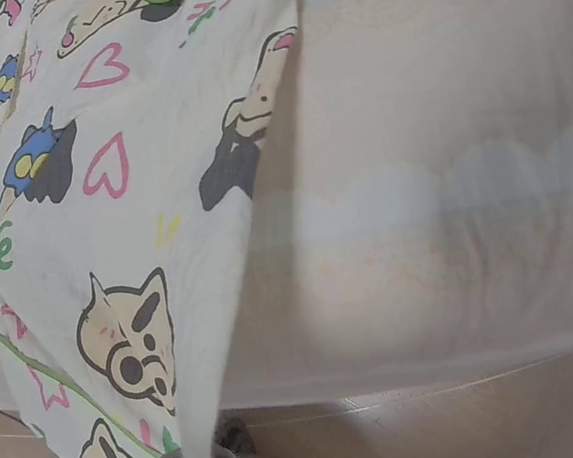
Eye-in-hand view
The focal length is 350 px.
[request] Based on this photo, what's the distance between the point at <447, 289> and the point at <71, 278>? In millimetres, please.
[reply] around 117 mm
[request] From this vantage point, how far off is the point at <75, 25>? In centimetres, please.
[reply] around 12.8 cm
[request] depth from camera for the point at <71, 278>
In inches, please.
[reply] around 4.0 in
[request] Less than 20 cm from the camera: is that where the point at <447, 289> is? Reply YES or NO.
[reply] YES
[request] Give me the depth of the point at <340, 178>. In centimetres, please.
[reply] around 9.8 cm
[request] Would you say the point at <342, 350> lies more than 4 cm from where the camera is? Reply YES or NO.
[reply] YES
